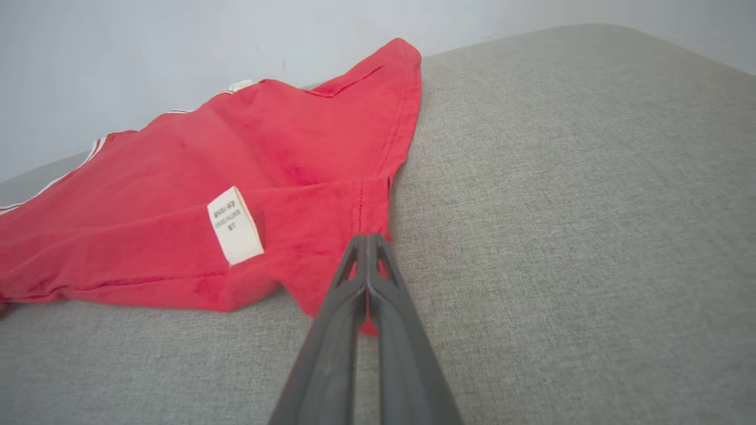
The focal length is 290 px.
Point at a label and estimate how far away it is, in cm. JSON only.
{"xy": [234, 226], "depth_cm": 14.1}
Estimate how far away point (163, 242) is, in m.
0.171
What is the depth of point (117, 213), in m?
0.215
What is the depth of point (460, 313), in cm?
12.4
